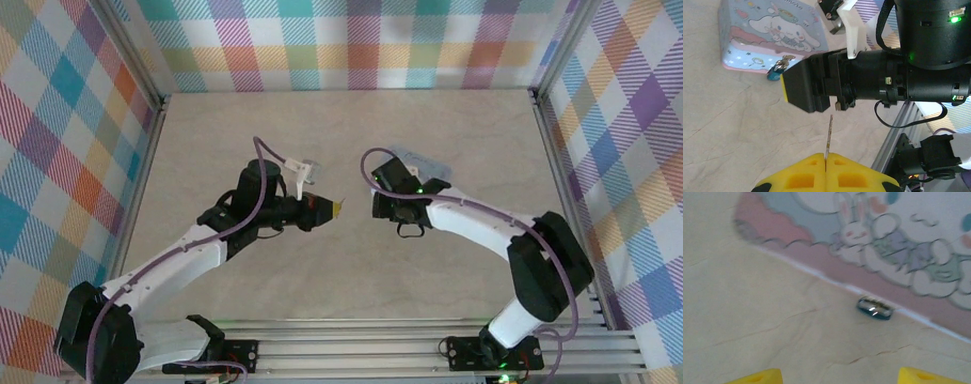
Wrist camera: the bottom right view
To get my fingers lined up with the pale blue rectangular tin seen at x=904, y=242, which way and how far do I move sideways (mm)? Close to 29 mm to the right.
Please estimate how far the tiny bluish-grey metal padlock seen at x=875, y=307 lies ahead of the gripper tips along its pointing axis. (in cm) About 4 cm.
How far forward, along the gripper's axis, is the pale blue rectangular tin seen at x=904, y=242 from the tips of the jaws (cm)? About 2 cm along the axis.
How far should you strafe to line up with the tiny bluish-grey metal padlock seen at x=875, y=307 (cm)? Looks like 2 cm to the right.
